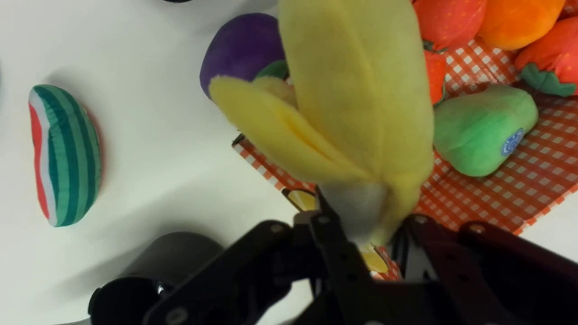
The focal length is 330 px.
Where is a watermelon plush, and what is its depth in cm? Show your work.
Location: (65, 138)
Endpoints: (60, 88), (73, 223)
Size in the image = sqrt((73 - 60)^2 + (223 - 88)^2) = 136 px
True size ≈ 12.5 cm
Distance = focal length * true size / size in the image = 330 * 12.5 / 136 = 30.3 cm
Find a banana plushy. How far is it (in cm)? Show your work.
Location: (342, 127)
Endpoints: (285, 170), (419, 33)
Size in the image = sqrt((419 - 285)^2 + (170 - 33)^2) = 192 px
True size ≈ 7.0 cm
Distance = focal length * true size / size in the image = 330 * 7.0 / 192 = 12.0 cm
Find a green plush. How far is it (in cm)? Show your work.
Location: (484, 120)
Endpoints: (447, 160), (513, 87)
Size in the image = sqrt((513 - 447)^2 + (160 - 87)^2) = 98 px
True size ≈ 7.5 cm
Distance = focal length * true size / size in the image = 330 * 7.5 / 98 = 25.3 cm
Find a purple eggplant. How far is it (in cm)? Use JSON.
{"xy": [245, 54], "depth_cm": 24.2}
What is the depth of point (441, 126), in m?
0.259
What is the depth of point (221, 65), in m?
0.247
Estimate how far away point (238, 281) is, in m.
0.094
